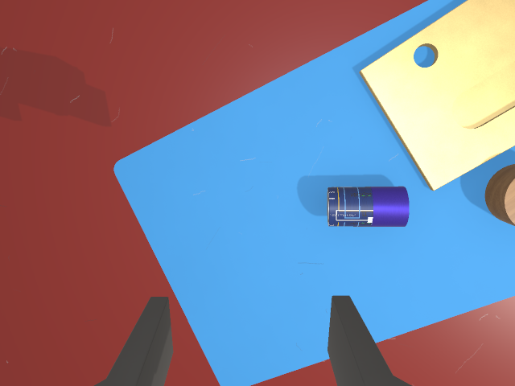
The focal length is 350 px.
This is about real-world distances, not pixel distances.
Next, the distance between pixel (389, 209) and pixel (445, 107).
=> 0.094 m
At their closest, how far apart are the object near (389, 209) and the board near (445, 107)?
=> 0.020 m
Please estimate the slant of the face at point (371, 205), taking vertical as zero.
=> 76°
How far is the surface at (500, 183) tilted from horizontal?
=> 90°
